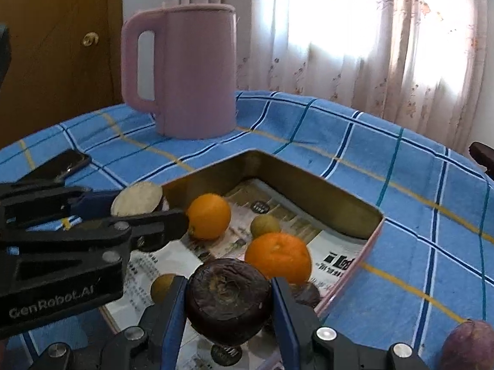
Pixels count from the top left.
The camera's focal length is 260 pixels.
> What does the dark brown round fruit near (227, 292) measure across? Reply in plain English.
3.6 cm wide.
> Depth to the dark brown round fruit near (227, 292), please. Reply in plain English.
10.5 cm, roughly.
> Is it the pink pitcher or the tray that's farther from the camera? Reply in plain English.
The pink pitcher is deeper.
